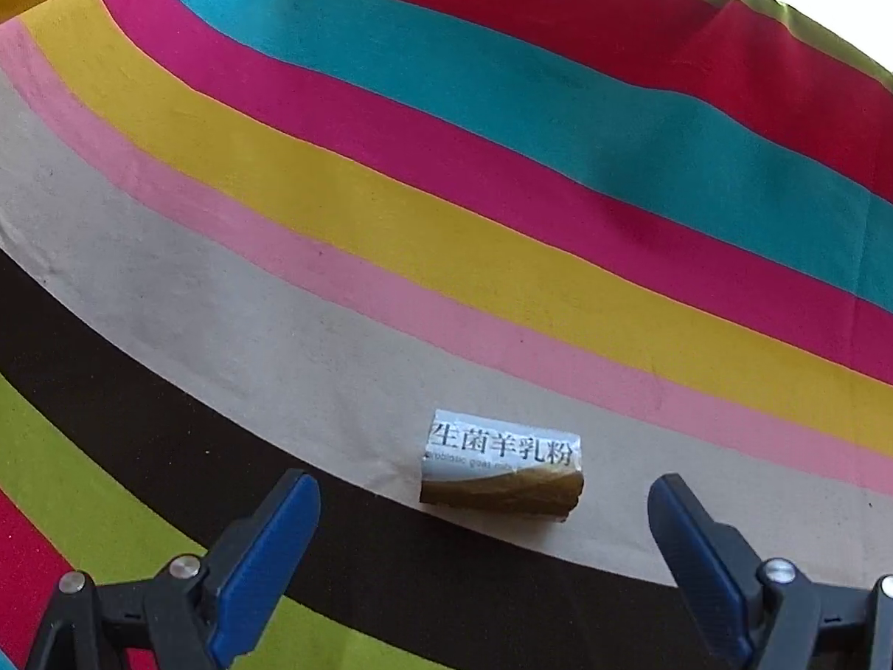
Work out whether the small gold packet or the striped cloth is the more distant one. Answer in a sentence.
I think the striped cloth.
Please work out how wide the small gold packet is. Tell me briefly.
Best guess: 2.5 centimeters.
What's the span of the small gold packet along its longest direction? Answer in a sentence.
I make the small gold packet about 4.4 centimeters.
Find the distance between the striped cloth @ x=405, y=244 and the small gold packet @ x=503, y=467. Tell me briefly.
Around 11.1 centimeters.
